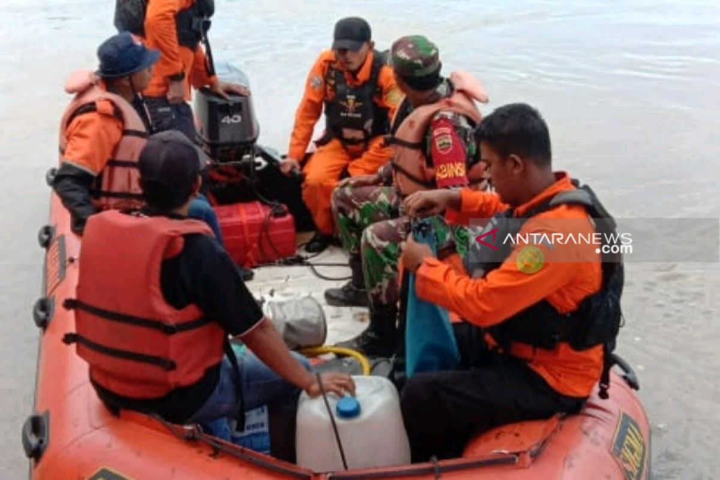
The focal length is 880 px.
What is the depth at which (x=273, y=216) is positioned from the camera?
12.7ft

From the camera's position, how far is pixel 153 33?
4.20 m

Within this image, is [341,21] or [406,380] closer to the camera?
[406,380]

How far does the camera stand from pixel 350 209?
3531 mm

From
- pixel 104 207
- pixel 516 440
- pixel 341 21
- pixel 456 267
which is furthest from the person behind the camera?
pixel 341 21

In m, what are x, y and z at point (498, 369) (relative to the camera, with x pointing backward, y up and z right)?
(-2.16, -0.32, 0.34)

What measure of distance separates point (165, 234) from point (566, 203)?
87 cm

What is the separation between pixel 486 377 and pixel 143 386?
32.0 inches

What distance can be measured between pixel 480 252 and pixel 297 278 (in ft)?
5.35

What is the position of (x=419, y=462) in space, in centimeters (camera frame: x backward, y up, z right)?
(-228, -58, 15)

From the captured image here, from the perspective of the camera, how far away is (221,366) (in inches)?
84.8

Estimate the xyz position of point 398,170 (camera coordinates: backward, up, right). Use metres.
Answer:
(-3.05, 0.24, 0.13)

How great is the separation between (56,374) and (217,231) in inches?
28.7

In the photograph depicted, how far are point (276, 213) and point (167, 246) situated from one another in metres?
2.07

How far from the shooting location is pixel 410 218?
262 centimetres

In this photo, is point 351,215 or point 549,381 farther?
point 351,215

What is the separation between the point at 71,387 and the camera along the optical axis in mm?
2291

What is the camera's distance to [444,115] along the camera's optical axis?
2.91 m

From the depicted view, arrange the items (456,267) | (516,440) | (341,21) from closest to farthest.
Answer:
(516,440)
(456,267)
(341,21)

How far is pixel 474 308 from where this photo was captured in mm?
1982

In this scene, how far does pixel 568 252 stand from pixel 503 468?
0.49m

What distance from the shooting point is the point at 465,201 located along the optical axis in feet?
8.05
